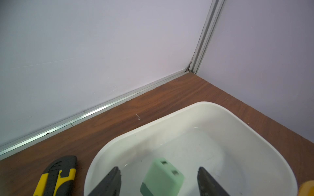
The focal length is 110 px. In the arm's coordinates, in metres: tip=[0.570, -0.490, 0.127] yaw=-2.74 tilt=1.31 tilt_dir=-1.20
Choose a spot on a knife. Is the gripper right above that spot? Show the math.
Knife: at (55, 176)
Spot straight below the gripper: (149, 195)
Gap right in the picture ≈ -0.127 m
Gap up in the picture ≈ 0.014 m
Picture right, in the arm's axes = (cos(yaw), sin(yaw)) = (cos(-2.74), sin(-2.74)) = (-0.920, -0.391)
Picture up, in the arm's axes = (-sin(yaw), cos(yaw)) = (0.391, -0.920)
Move = gap right × picture right + gap up × picture up = -0.127 × (-0.920, -0.391) + 0.014 × (0.391, -0.920) = (0.122, 0.037) m
Target = tip + move = (0.570, -0.490) + (0.122, 0.037) = (0.692, -0.453) m
Distance to move = √(0.122² + 0.037²) = 0.127 m
Lined up (within 0.02 m)? 0.127 ≥ 0.02, so no
